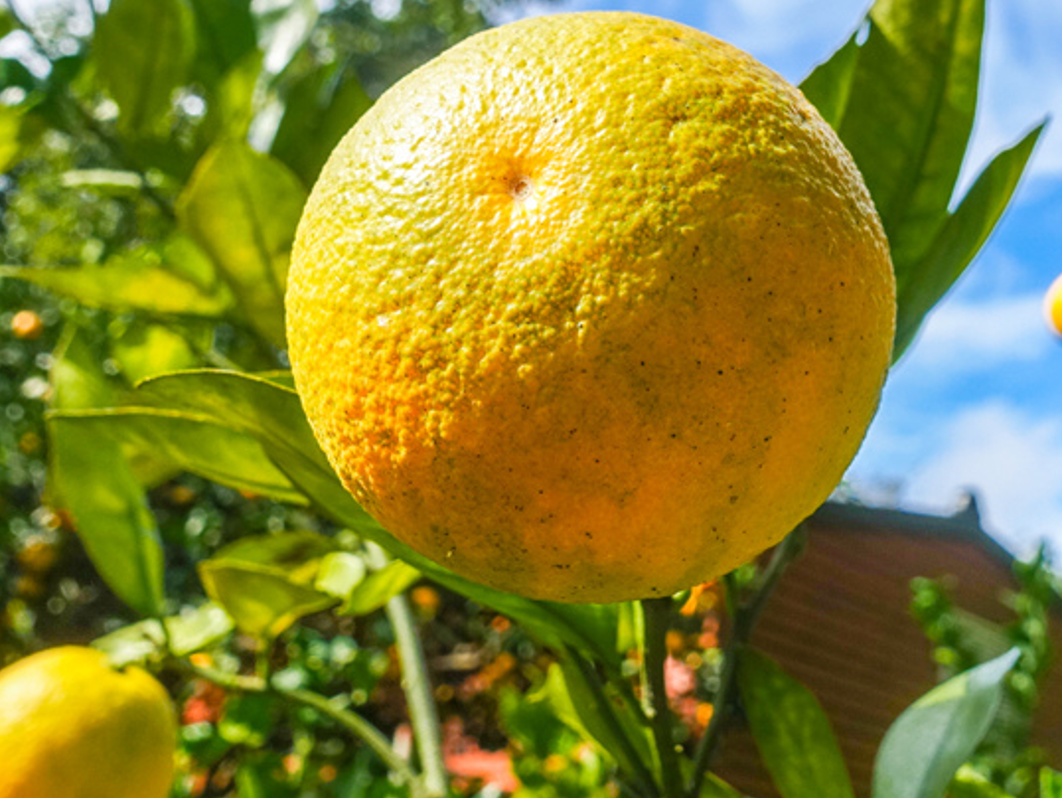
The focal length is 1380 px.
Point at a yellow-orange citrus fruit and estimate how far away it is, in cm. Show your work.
Pixel: (589, 311)
Endpoints: (287, 322), (893, 299)
Size in the image = sqrt((893 - 287)^2 + (322 - 299)^2) = 606 px
Physical size: about 7.1 cm
Depth = focal length * physical size / size in the image = 1380 * 7.1 / 606 = 16.2 cm
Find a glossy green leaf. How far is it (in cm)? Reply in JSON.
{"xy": [916, 83], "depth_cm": 21.2}
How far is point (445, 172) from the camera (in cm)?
16.3
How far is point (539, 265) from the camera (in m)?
0.156
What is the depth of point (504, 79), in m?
0.169
